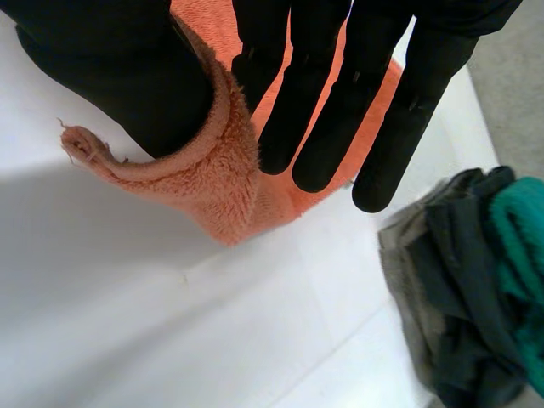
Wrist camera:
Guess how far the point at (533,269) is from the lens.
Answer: 26.9 cm
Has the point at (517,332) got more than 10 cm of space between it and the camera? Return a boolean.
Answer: true
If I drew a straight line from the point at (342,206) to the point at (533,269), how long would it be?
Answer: 16.4 cm
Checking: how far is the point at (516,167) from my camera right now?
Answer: 61.6 cm
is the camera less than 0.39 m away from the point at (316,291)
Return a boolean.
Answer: true
